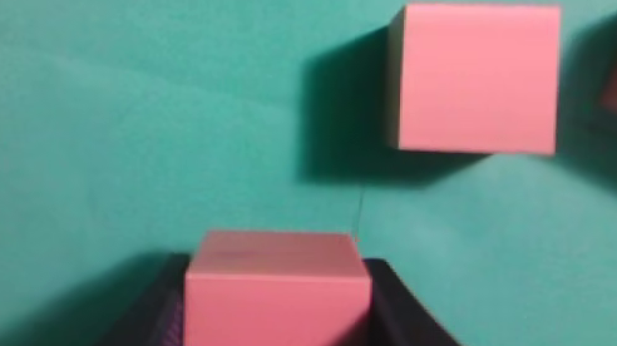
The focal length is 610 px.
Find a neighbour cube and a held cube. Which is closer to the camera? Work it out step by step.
Neighbour cube: at (478, 74), depth ≈ 12.8 cm
Held cube: at (272, 331), depth ≈ 9.8 cm
Depths: 9.8 < 12.8
Closer: held cube
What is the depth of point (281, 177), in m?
0.160
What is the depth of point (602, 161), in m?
0.154
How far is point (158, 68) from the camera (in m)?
0.163
